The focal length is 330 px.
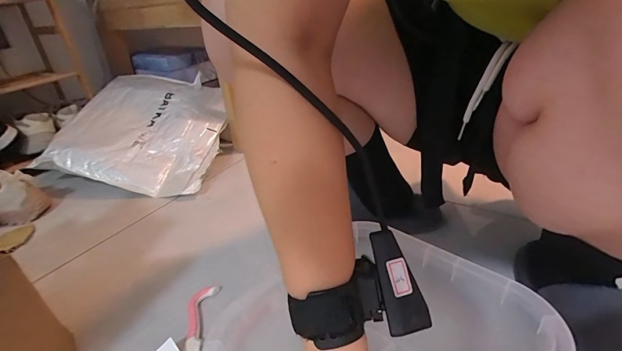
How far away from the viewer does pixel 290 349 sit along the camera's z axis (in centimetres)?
42.5

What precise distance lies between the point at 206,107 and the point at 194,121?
75 millimetres

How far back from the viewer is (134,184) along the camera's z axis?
31.13 inches

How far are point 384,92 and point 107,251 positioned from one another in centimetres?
57.9

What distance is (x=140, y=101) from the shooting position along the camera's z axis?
94.9 centimetres

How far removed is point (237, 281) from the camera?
21.11 inches

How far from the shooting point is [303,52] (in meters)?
0.204

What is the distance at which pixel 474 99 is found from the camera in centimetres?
35.3

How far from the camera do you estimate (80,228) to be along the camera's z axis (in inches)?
26.78

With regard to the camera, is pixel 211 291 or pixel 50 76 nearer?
pixel 211 291

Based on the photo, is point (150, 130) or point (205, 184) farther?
point (150, 130)

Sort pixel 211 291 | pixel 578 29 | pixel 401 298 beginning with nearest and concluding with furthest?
pixel 578 29 → pixel 401 298 → pixel 211 291

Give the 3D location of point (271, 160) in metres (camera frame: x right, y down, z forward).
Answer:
(-0.023, -0.009, 0.195)

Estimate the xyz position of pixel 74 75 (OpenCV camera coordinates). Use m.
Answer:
(-0.668, -0.281, 0.940)

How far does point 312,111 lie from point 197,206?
613mm

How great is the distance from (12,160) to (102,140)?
0.264 m

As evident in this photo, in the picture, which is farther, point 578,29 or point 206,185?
point 206,185

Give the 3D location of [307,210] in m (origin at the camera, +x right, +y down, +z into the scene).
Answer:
(-0.002, 0.021, 0.202)

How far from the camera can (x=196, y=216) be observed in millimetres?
720

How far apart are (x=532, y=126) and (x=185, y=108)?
0.885m

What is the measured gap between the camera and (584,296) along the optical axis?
343 millimetres

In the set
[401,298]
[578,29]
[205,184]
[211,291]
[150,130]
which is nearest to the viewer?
[578,29]

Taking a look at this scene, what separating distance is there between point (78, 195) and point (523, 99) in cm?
95.0
